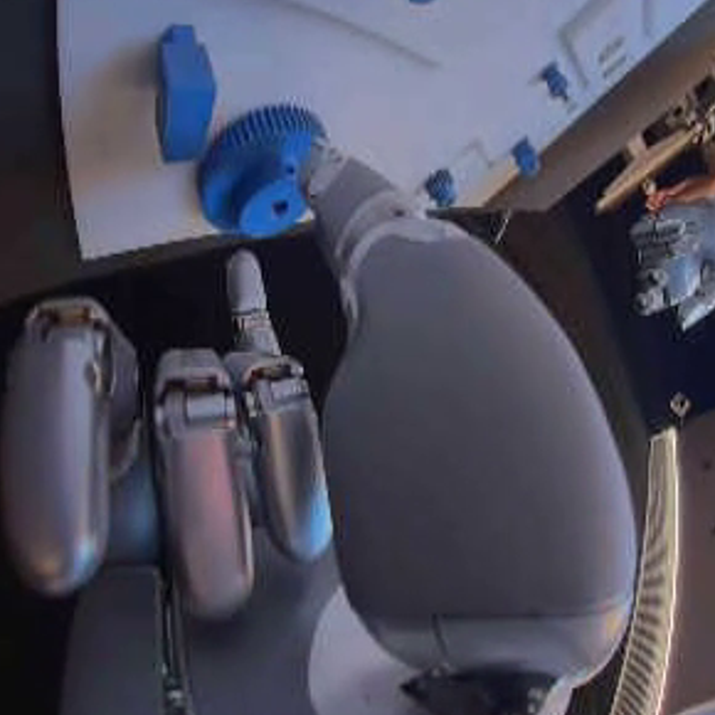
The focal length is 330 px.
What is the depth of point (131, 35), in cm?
6.6
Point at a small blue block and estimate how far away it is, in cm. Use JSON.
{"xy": [181, 94], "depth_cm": 6.5}
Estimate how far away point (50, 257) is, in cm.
11.6
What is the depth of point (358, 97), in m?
0.133
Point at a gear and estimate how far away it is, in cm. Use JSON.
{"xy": [265, 168], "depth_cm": 12.0}
